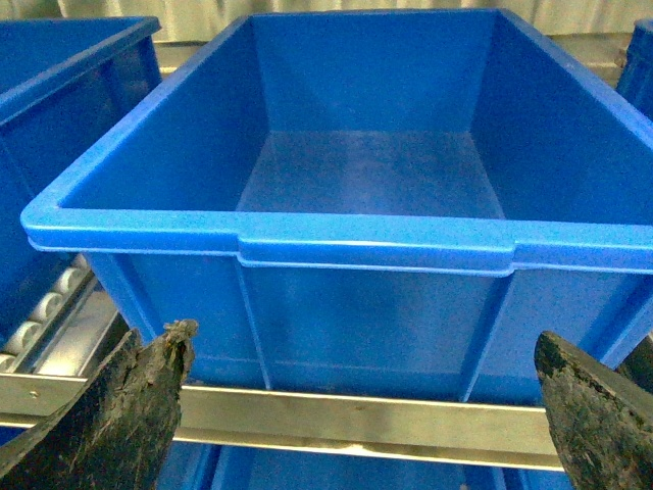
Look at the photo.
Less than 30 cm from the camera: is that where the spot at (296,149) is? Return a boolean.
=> false
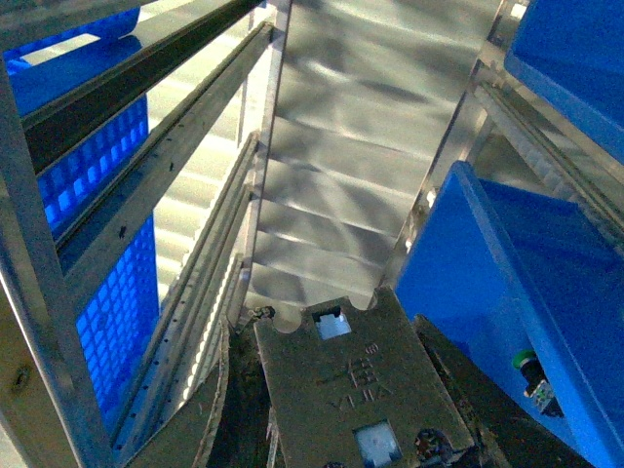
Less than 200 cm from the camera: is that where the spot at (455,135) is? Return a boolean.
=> true
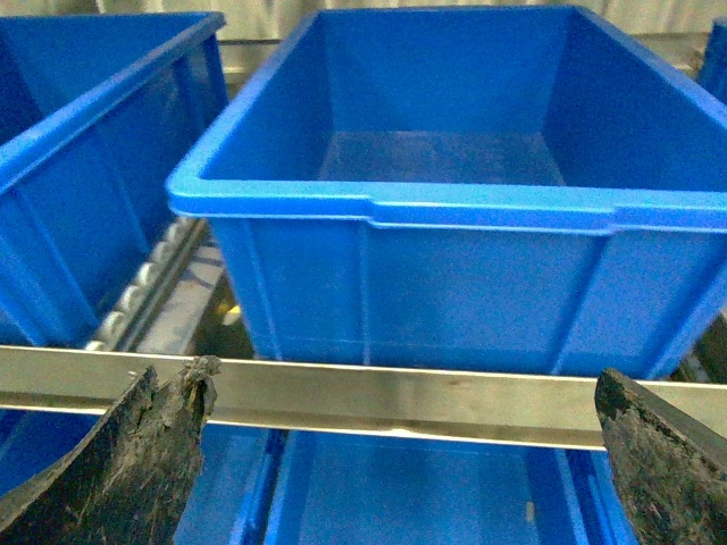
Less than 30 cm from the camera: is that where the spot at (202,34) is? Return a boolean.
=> false
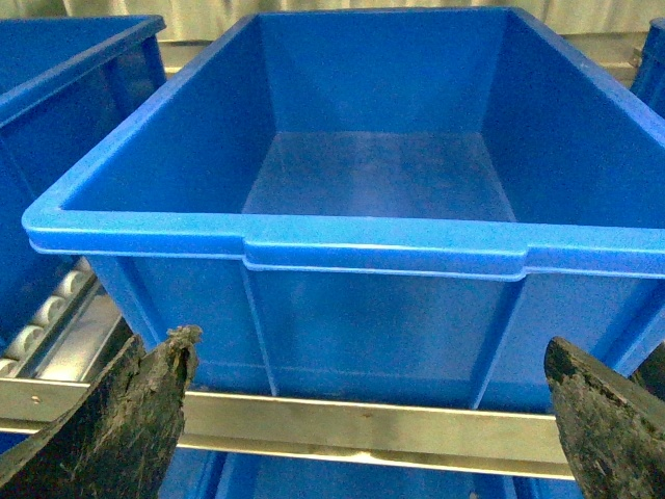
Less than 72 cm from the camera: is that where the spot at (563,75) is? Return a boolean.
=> true
